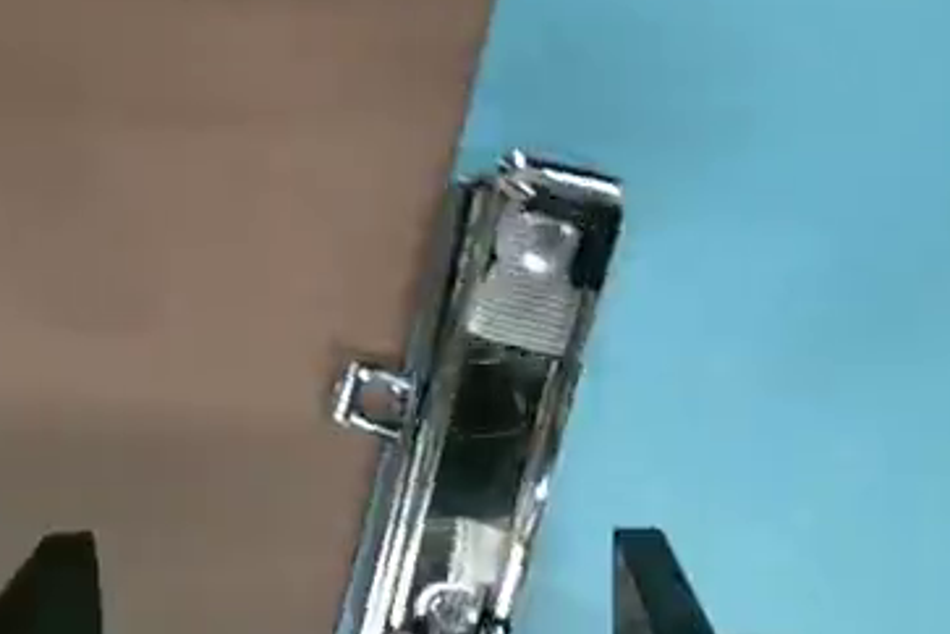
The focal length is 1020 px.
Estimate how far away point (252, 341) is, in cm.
17.8
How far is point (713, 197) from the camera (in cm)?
17.2
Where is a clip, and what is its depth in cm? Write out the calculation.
Pixel: (495, 428)
Edges: (337, 385), (557, 445)
Size in the image = sqrt((557 - 337)^2 + (445 - 385)^2) = 228 px
True size ≈ 3.9 cm
Depth = focal length * true size / size in the image = 1020 * 3.9 / 228 = 17.4 cm
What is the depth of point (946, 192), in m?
0.17
